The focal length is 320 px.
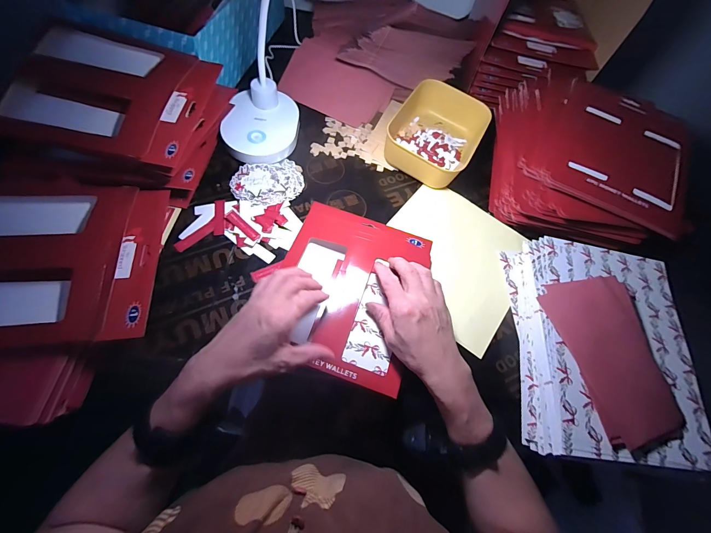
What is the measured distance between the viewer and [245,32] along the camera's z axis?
56.7 cm

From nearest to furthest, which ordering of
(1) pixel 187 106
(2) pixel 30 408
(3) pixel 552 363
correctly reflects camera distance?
(2) pixel 30 408
(3) pixel 552 363
(1) pixel 187 106

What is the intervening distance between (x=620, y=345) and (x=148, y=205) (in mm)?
600

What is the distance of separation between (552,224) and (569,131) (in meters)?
0.163

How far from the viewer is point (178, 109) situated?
43.0 cm

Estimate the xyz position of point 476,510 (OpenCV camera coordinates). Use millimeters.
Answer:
(132, 267, 345)

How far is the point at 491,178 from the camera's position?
559 mm

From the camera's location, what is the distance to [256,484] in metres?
0.282

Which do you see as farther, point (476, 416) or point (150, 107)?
point (150, 107)

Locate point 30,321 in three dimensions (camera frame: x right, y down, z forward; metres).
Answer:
(-0.319, 0.054, 0.310)

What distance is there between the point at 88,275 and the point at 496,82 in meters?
0.706

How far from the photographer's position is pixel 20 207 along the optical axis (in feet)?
1.169

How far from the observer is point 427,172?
0.522 meters

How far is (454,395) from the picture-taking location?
33.4cm

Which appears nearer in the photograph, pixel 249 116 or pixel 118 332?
pixel 118 332

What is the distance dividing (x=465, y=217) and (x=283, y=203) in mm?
294

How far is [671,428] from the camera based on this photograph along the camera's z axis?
1.157 feet

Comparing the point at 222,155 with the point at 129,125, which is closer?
the point at 129,125

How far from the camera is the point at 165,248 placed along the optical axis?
427 mm

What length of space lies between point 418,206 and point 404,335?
0.816 feet

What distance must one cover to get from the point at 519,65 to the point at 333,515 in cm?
72.9

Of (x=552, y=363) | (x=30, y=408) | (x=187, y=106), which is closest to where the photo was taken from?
(x=30, y=408)

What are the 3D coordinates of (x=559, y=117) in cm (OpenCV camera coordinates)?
(33.4, -24.3, 51.6)
